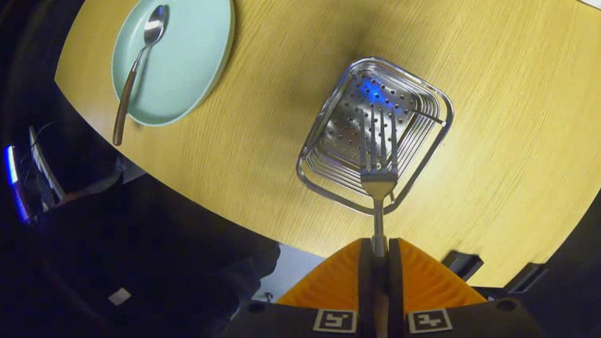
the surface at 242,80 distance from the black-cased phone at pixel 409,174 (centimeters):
not in this picture
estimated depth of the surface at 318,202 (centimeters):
29.1
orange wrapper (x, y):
not in view
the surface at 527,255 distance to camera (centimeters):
24.9
